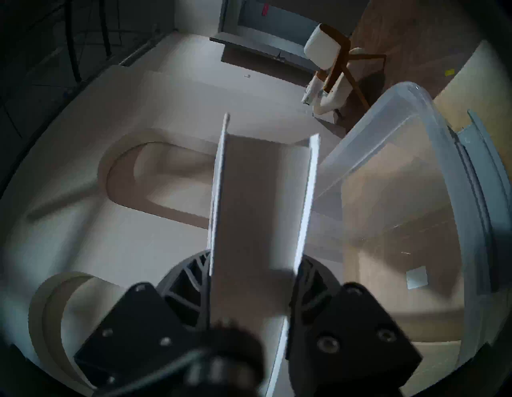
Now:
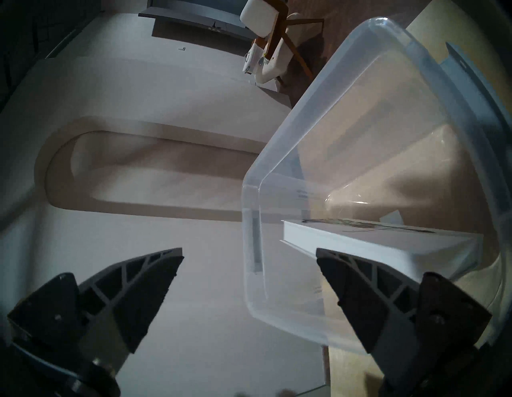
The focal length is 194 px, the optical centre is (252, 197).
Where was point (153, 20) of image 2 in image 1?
[222, 46]
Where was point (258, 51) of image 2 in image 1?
[318, 84]
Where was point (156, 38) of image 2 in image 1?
[224, 64]
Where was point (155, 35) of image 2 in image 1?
[224, 60]
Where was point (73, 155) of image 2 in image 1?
[138, 159]
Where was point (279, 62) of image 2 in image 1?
[337, 96]
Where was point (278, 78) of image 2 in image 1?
[336, 110]
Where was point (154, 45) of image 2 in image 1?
[222, 70]
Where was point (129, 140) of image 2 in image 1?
[190, 154]
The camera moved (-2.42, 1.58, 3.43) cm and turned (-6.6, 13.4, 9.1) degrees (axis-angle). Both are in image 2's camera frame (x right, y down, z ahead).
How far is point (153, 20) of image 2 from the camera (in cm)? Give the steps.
In image 1: (222, 46)
Lens distortion: too large to triangulate
Depth by eye ≈ 247.9 cm
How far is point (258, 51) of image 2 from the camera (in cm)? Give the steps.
In image 1: (318, 84)
Lens distortion: too large to triangulate
Depth by eye ≈ 200.4 cm
